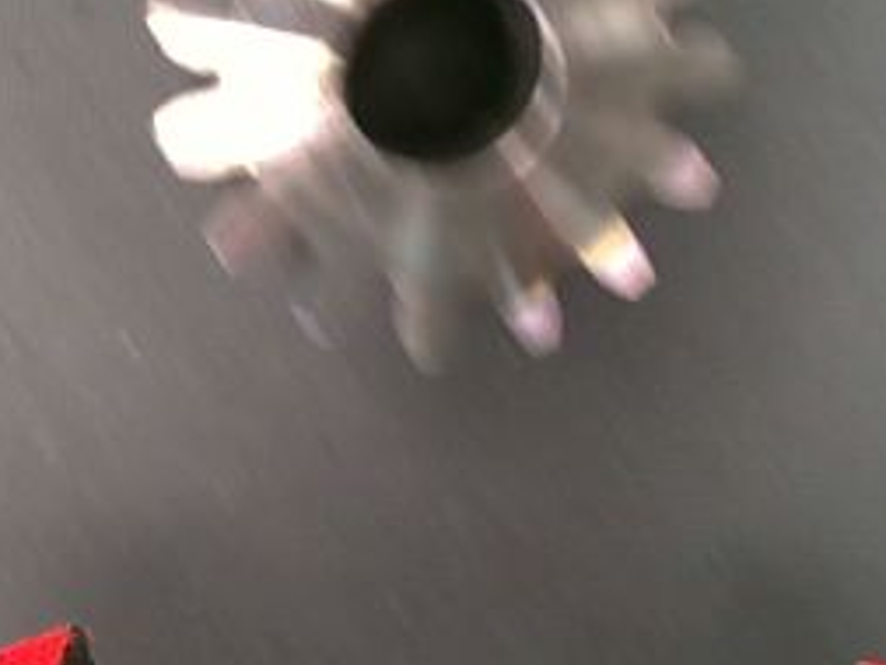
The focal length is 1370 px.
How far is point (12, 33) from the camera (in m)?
0.12
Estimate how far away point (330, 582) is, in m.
0.13
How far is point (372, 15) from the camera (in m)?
0.11
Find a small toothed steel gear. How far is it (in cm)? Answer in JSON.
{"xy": [446, 50], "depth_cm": 11.2}
